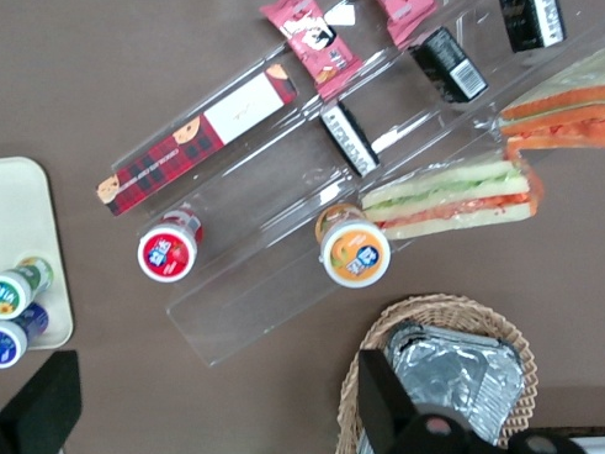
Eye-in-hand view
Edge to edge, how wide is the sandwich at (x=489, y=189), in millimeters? 54 mm.
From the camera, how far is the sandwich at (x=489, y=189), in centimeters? 35.9 cm.
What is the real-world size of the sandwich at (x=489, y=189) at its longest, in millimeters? 147 mm.
